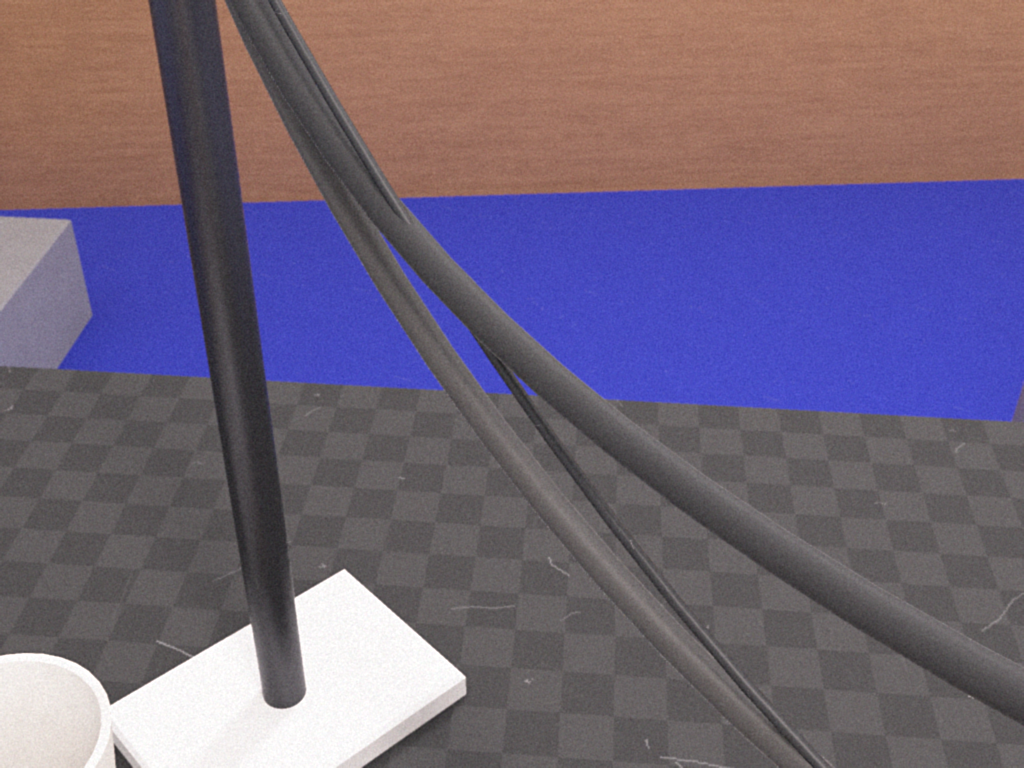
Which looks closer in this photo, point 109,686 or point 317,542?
point 109,686

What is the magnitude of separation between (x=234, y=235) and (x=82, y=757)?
207 millimetres

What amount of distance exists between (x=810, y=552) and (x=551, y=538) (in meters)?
0.382

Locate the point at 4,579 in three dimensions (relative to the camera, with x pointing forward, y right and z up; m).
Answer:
(0.593, -0.247, -0.095)

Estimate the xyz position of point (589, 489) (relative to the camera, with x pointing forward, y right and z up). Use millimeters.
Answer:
(290, 18, -25)

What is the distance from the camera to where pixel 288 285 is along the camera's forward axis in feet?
8.540

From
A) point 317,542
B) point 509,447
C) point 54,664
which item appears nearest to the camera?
point 509,447

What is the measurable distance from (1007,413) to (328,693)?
79.08 inches

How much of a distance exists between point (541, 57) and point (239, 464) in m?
2.455

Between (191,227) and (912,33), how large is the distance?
2.737m

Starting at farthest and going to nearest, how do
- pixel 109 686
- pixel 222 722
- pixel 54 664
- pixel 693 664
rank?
pixel 109 686 > pixel 222 722 > pixel 54 664 > pixel 693 664

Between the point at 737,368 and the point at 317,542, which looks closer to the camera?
the point at 317,542

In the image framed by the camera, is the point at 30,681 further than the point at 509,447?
Yes

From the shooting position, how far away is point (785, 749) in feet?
0.888

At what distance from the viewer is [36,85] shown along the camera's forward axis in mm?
2697

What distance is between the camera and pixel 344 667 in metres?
0.532

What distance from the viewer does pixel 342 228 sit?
0.322m

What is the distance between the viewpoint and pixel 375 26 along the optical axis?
268.7 cm

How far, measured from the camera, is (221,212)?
377 mm

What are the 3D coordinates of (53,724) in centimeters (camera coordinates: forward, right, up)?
(44.5, -16.7, -12.4)

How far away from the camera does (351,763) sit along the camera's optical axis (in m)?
0.499

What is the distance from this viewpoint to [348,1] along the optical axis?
2.649 meters

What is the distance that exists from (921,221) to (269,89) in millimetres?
2761
